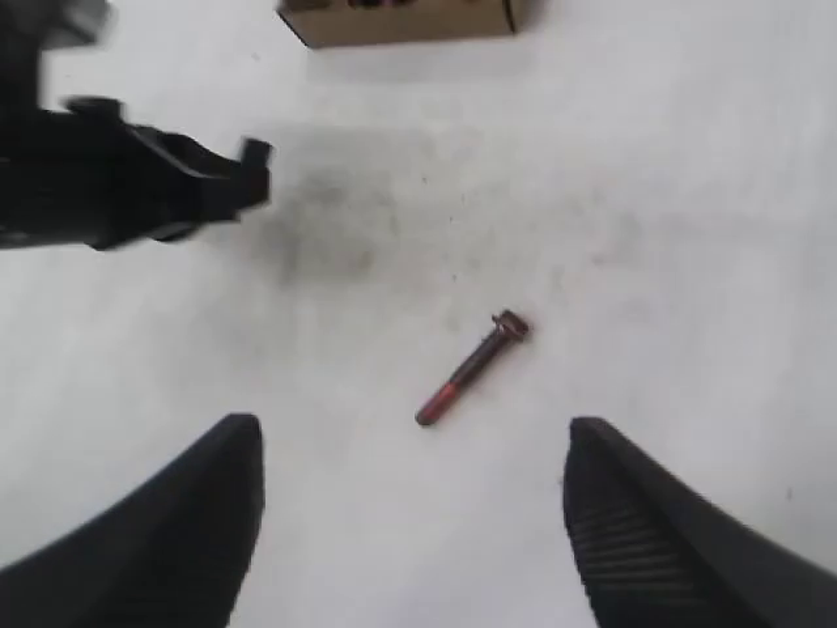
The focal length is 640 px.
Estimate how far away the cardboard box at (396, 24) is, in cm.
42.0
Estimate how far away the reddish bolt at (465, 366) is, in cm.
33.1
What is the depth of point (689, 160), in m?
0.329
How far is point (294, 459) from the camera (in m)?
0.354
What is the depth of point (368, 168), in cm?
40.2
